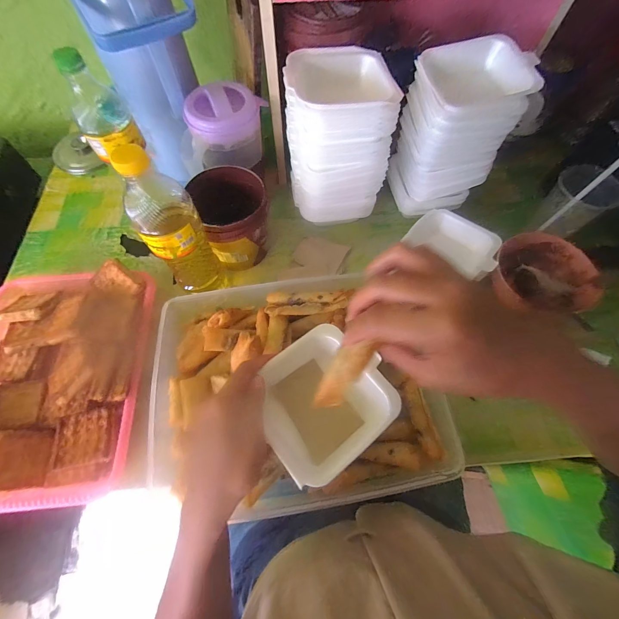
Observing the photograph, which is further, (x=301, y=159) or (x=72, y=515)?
(x=72, y=515)

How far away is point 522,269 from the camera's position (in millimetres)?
508

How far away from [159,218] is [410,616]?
0.419m

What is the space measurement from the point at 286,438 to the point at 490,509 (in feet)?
2.291

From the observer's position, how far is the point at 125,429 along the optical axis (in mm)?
376

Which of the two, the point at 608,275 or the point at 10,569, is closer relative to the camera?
the point at 608,275

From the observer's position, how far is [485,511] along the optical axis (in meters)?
0.705

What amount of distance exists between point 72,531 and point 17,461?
0.932 metres

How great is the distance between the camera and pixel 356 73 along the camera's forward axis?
0.415m

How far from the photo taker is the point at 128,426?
37.9 centimetres

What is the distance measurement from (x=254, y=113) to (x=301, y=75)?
0.096 meters

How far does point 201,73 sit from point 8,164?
0.459 metres

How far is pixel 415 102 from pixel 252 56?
26.0cm

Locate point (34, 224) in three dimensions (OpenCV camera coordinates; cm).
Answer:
(-54.1, -16.8, 57.5)

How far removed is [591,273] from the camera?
46.7cm

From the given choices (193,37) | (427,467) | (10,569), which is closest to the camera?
(427,467)

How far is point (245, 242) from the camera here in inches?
18.94

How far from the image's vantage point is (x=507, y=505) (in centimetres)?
59.5

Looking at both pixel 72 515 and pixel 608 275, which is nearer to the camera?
pixel 608 275

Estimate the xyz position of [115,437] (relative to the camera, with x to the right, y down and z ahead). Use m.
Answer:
(-0.248, 0.164, 0.373)

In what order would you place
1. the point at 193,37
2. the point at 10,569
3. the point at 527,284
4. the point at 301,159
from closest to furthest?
the point at 301,159
the point at 527,284
the point at 193,37
the point at 10,569

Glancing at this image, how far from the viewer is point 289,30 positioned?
41.4 cm

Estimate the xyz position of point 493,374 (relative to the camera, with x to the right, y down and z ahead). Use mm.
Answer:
(110, 39, 176)
